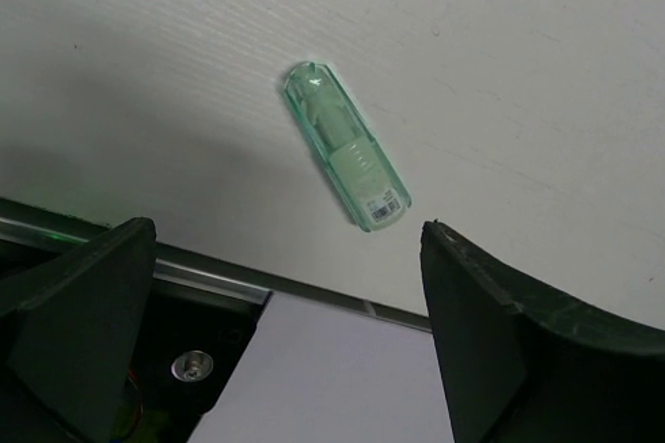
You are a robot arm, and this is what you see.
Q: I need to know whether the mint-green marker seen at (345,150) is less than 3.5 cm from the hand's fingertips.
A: No.
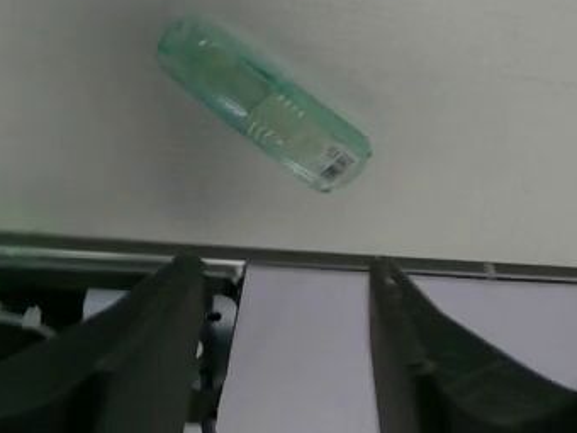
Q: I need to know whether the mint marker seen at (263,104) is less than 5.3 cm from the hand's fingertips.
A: No.
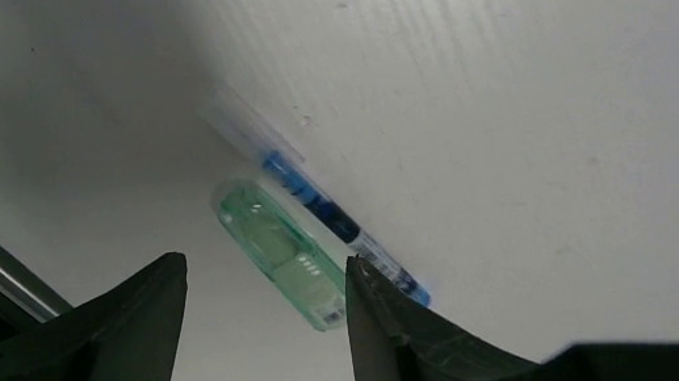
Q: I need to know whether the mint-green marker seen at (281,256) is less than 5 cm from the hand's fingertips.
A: No.
